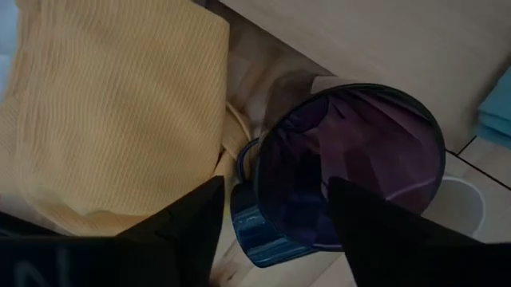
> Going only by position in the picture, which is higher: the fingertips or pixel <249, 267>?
The fingertips
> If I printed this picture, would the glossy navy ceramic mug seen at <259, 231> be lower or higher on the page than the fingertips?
Lower
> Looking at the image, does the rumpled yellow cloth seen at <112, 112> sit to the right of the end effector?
No
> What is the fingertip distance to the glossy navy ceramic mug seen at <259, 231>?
13.9 cm
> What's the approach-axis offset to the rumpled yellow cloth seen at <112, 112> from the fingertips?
9.5 cm
